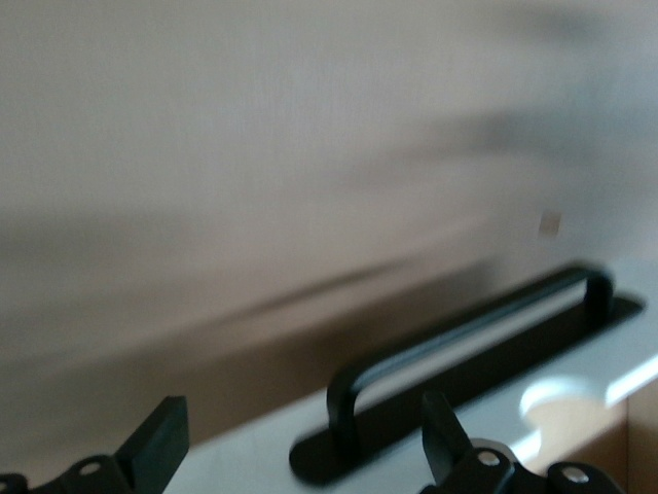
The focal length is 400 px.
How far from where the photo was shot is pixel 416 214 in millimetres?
344

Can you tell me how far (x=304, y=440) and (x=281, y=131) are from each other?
0.201m

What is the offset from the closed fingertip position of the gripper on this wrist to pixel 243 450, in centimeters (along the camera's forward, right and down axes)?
(1.3, -3.0, 2.7)

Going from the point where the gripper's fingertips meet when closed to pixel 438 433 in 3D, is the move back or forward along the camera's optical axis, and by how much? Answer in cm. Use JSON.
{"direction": "back", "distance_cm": 3.9}

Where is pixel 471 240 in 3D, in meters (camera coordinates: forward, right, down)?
(0.376, 0.132, -0.011)

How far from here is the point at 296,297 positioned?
12.23 inches

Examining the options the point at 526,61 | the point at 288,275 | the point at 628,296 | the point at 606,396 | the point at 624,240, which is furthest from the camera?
the point at 624,240

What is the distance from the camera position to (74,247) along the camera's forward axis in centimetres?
24.1

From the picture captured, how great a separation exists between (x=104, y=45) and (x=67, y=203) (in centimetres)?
9.4

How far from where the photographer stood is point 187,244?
26.9 centimetres

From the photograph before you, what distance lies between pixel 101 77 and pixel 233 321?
0.177 metres

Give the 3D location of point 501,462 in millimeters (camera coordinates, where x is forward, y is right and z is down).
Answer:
(101, 43, 54)

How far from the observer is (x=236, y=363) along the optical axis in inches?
11.84

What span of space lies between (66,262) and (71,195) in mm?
42

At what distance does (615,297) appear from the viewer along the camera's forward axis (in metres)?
0.228

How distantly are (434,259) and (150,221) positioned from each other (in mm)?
237

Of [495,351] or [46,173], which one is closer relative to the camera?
[495,351]

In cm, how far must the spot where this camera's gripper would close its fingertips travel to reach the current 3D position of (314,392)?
18.0

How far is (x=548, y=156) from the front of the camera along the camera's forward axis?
0.399 metres

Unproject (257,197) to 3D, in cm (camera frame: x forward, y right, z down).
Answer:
(28.3, -5.3, -3.9)

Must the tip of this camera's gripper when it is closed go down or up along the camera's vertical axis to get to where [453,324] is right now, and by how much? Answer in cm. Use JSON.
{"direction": "up", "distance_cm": 2.9}

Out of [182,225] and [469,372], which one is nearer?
[469,372]

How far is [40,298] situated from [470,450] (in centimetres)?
25.2

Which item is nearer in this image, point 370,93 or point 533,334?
point 533,334

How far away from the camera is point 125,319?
0.261 meters

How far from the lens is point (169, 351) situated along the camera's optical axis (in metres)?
0.277

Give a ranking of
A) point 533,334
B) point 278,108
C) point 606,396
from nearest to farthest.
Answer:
point 606,396 < point 533,334 < point 278,108
